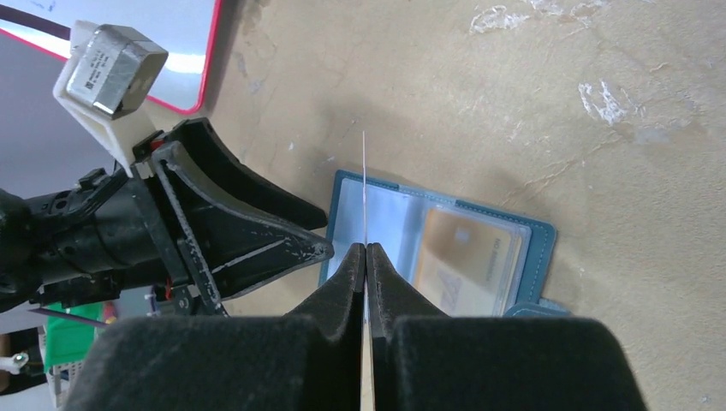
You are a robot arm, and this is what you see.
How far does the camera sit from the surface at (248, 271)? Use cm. Approximately 24.1 cm.
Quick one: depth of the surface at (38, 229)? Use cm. 21.3 cm from the camera.
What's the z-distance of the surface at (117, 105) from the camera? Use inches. It's 7.4 in away.
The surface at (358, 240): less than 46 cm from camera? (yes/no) Yes
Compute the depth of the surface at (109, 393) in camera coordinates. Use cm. The surface at (109, 393) sits about 3.0 cm away.
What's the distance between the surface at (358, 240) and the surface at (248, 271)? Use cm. Estimated: 8.2 cm.
